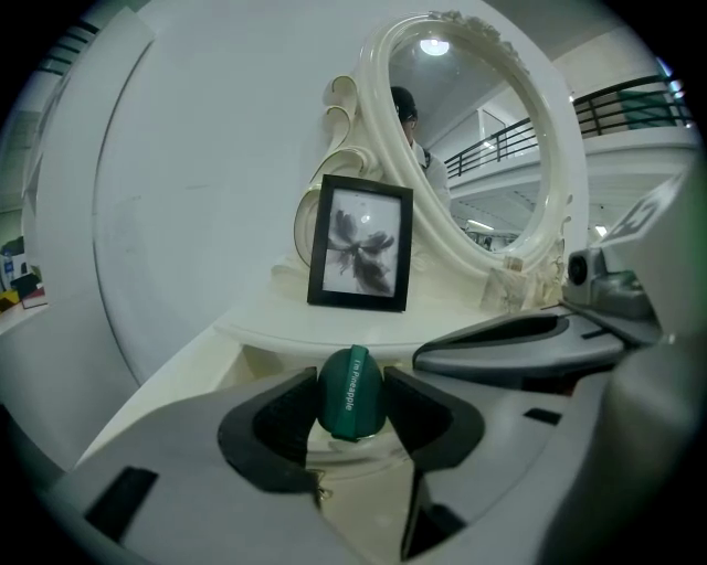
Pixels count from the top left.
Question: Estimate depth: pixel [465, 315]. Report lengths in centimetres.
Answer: approximately 21.9 cm

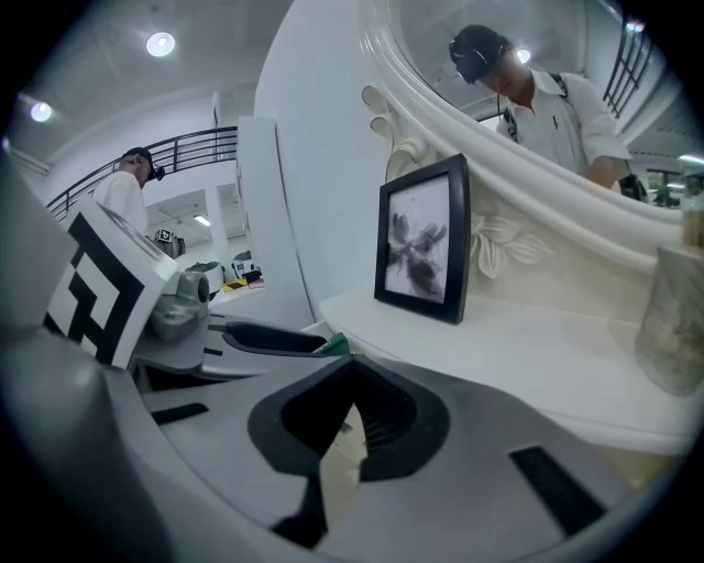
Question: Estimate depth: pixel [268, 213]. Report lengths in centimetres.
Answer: approximately 99.8 cm

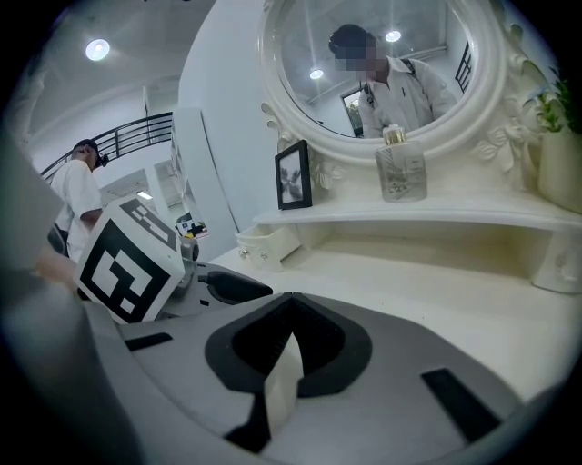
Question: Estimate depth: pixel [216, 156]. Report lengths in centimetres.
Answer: approximately 99.3 cm

